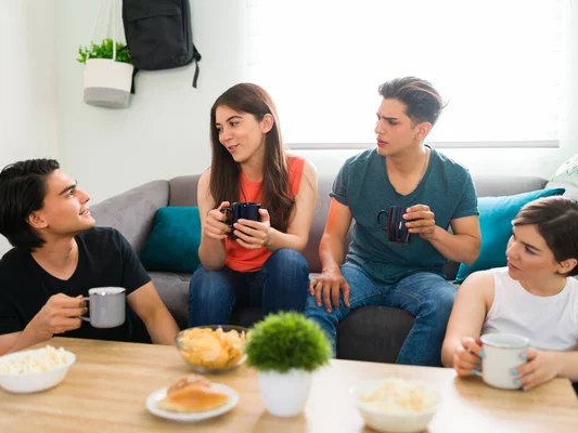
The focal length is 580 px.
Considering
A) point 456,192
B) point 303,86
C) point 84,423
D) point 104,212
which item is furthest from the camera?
point 303,86

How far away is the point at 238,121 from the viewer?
197 centimetres

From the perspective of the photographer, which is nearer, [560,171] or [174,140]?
[560,171]

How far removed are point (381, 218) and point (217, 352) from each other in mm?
995

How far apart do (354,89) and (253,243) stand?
151cm

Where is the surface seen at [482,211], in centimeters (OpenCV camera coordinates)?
(79, -2, 234)

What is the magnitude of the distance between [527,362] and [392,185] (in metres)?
1.03

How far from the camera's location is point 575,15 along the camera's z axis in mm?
2646

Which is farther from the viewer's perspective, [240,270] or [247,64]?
[247,64]

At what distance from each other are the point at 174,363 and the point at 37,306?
544 millimetres

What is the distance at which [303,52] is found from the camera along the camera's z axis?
301 cm

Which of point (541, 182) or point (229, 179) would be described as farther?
point (541, 182)

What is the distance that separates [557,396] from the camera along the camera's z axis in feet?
3.44

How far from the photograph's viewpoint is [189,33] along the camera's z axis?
309cm

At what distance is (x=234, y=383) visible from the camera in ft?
3.77

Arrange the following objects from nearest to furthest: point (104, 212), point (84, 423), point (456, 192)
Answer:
point (84, 423), point (456, 192), point (104, 212)

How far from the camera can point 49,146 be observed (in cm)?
341

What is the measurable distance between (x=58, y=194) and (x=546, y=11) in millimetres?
2304

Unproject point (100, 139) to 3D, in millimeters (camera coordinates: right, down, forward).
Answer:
(-1114, -458, 3402)

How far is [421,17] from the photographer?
2822 mm

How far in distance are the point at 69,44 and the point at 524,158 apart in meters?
2.62

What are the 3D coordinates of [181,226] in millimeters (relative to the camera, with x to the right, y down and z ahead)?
(-495, 48, 2654)

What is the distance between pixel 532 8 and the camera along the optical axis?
2684mm
